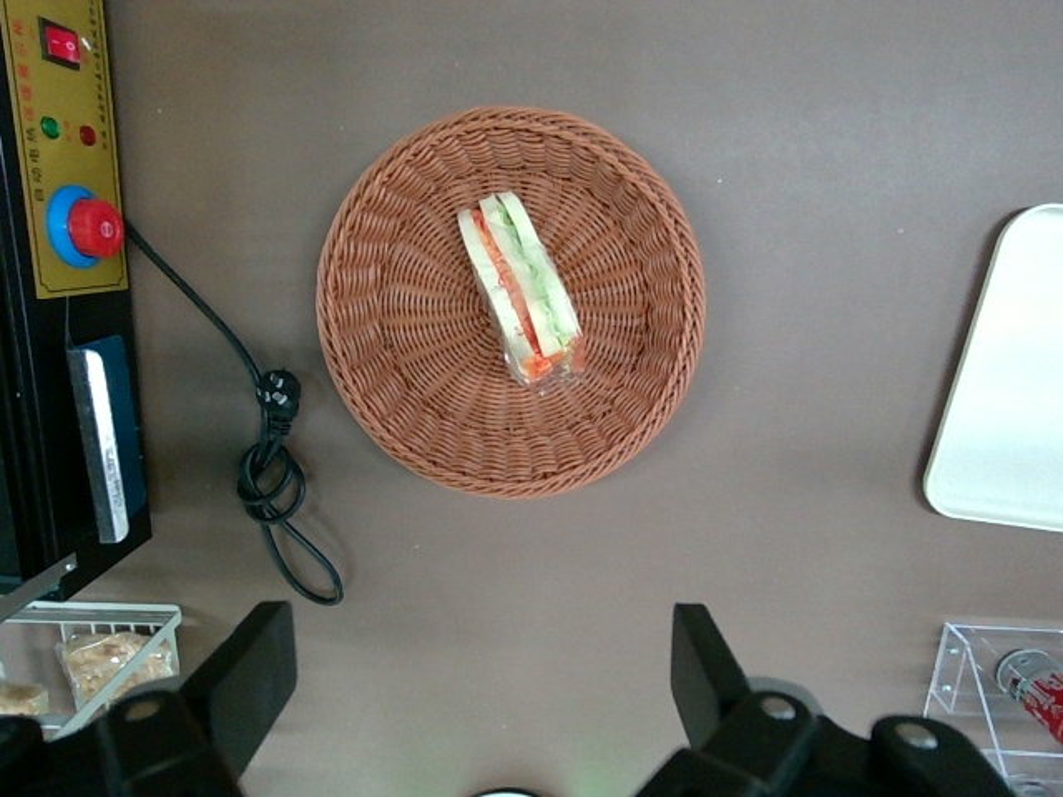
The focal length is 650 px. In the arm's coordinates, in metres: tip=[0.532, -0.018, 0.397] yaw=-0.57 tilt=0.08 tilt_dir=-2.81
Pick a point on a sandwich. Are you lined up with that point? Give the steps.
Sandwich: pixel (520, 294)
Spot straight below the gripper: (541, 364)
Error right in the picture ≈ -0.011 m
Error up in the picture ≈ 0.064 m
Picture right, in the arm's axes = (cos(yaw), sin(yaw)) = (cos(-0.57), sin(-0.57)) = (0.842, -0.540)
Picture up, in the arm's axes = (-sin(yaw), cos(yaw)) = (0.540, 0.842)
Move = error right · picture right + error up · picture up = -0.011 · (0.842, -0.540) + 0.064 · (0.540, 0.842) = (0.025, 0.060) m
Goal = tip + move = (0.532, -0.018) + (0.025, 0.060) = (0.557, 0.042) m
Length of the move = √(0.025² + 0.060²) = 0.065 m
Lined up (within 0.02 m)? 0.065 ≥ 0.02, so no
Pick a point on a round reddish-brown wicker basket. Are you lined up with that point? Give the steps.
Round reddish-brown wicker basket: pixel (384, 332)
Spot straight below the gripper: (541, 364)
Error right in the picture ≈ -0.131 m
Error up in the picture ≈ 0.028 m
Picture right, in the arm's axes = (cos(yaw), sin(yaw)) = (cos(-0.57), sin(-0.57)) = (0.842, -0.540)
Picture up, in the arm's axes = (-sin(yaw), cos(yaw)) = (0.540, 0.842)
Move = error right · picture right + error up · picture up = -0.131 · (0.842, -0.540) + 0.028 · (0.540, 0.842) = (-0.095, 0.094) m
Goal = tip + move = (0.532, -0.018) + (-0.095, 0.094) = (0.437, 0.076) m
Length of the move = √((-0.095)² + 0.094²) = 0.134 m
Lined up (within 0.02 m)? 0.134 ≥ 0.02, so no
